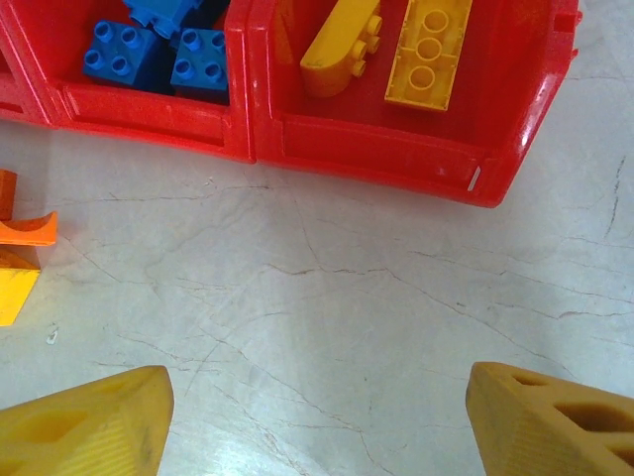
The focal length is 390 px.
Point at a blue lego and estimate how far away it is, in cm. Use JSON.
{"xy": [126, 55], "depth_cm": 20.4}
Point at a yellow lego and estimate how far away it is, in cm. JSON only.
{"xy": [434, 25], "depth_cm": 20.2}
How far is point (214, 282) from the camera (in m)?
0.226
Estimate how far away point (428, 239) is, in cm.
21.1
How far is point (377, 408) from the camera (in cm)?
20.4
